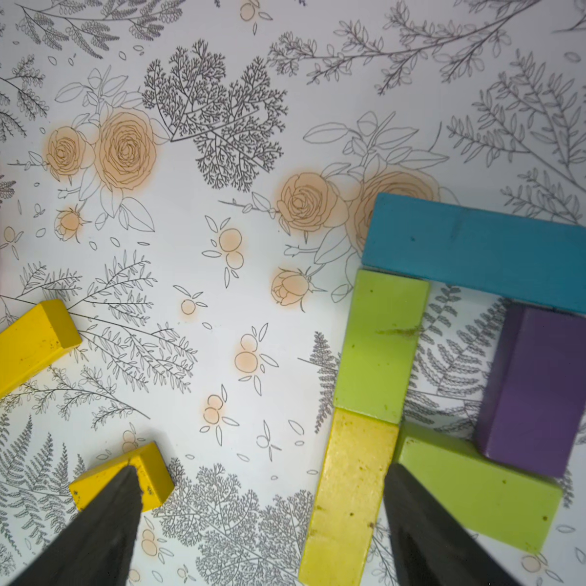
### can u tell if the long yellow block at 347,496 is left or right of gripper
right

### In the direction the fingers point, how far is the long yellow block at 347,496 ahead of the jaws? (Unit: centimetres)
3.6

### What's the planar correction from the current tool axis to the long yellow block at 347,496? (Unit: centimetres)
4.1 to the right, 5.9 down

